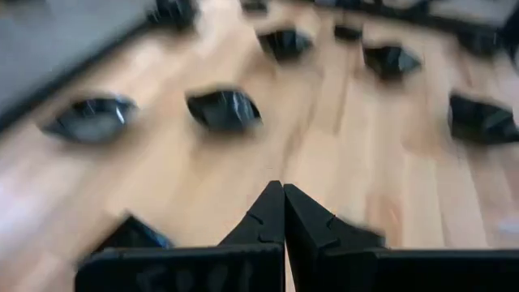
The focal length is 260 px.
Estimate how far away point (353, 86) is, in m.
0.389
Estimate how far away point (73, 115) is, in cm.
33.3
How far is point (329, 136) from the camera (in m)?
0.331
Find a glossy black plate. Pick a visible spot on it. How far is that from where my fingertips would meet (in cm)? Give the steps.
Where the fingertips would meet: pixel (286, 194), depth ≈ 11.0 cm
Glossy black plate: pixel (94, 120), depth ≈ 33.5 cm
Ahead = object depth - fingertip depth = 33.5 - 11.0 = 22.5 cm
Right of the fingertips ≈ -22.5 cm
Down from the fingertips ≈ -5.5 cm
Distance = √(ahead² + right² + down²) = √(22.5² + (-22.5)² + (-5.5)²) = 32.3 cm
